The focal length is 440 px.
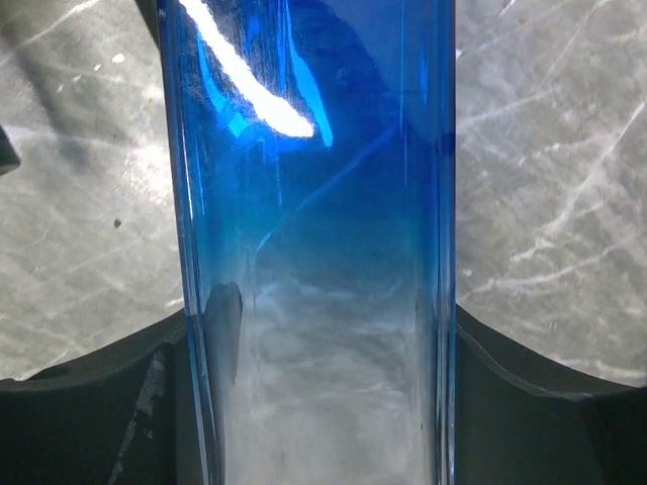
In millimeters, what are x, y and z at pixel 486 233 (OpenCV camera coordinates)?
(79, -4, 207)

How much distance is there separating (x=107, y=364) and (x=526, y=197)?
0.609 feet

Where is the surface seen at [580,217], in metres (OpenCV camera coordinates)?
(0.124, -0.012, 0.203)

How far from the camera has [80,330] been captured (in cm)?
22.4

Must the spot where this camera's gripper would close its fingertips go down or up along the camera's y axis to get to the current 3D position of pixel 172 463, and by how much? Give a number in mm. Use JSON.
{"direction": "down", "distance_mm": 29}

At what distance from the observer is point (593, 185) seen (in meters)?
0.199

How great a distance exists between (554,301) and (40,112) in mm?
256

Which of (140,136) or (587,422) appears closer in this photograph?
(587,422)

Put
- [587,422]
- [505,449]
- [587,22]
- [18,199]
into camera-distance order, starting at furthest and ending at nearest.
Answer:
1. [18,199]
2. [587,22]
3. [505,449]
4. [587,422]

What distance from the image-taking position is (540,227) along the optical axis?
0.205m

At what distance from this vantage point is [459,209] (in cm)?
20.4

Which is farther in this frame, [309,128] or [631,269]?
[631,269]

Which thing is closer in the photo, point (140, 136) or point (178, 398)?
point (178, 398)

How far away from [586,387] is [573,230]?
0.538 feet

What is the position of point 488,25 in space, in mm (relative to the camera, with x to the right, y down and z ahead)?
(71, -93, 183)

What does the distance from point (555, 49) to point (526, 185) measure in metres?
0.060

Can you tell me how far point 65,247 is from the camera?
0.213 meters

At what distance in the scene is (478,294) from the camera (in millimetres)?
215

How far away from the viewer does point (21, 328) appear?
0.224 metres

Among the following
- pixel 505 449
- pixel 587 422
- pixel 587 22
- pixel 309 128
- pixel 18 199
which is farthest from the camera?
pixel 18 199

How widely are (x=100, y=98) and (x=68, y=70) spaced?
17 mm

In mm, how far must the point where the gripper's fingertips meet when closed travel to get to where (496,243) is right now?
102

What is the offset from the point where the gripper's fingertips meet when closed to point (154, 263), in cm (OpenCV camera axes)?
(-8.3, -0.8, 6.4)

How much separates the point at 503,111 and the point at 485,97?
1.1 centimetres

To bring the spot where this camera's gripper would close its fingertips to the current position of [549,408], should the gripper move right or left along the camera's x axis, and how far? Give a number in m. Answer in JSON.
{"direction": "right", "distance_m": 0.026}

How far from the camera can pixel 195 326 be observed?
0.109 metres

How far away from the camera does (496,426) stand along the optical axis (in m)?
0.073
